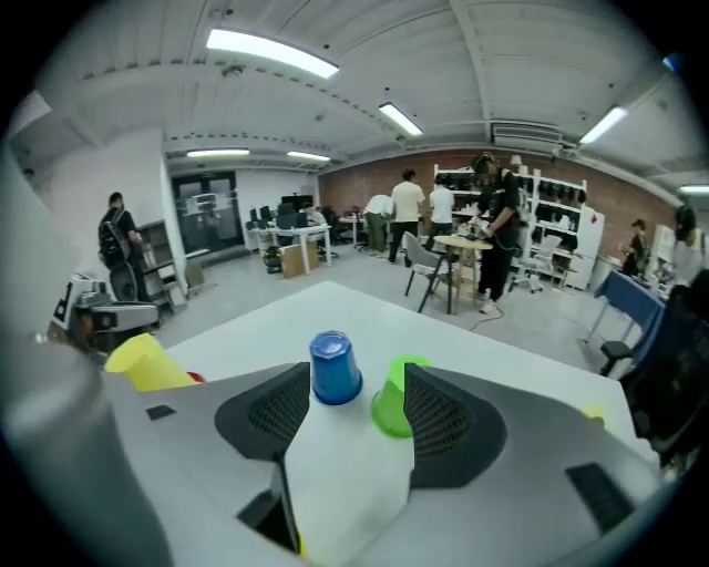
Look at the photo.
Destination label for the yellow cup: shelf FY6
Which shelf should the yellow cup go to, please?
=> Shelf FY6
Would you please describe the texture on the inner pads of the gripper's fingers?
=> The dark pads have a fine, grid-like pattern of small dimples.
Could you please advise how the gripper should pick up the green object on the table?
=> Close the jaws gently around its sides so that it isn't squashed or knocked over.
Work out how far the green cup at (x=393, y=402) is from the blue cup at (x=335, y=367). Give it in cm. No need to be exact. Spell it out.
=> seven centimetres
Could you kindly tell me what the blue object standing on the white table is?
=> An upside-down cup
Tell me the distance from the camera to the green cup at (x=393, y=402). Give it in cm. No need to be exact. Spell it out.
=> fourteen centimetres
